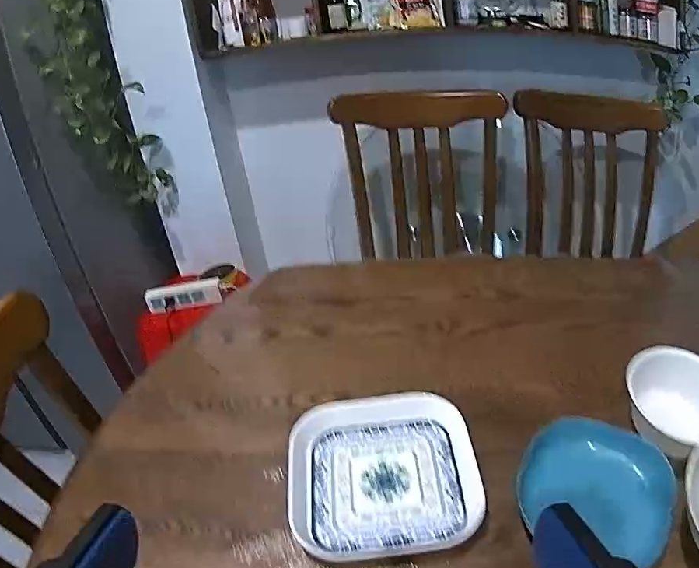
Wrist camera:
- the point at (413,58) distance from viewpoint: 1242 mm.
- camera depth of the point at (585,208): 1207 mm.
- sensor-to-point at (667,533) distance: 254 mm.
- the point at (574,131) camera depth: 1182 mm.
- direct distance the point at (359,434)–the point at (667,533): 273 mm.
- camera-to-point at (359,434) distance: 403 mm.
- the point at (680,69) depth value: 1067 mm.
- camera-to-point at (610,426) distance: 346 mm.
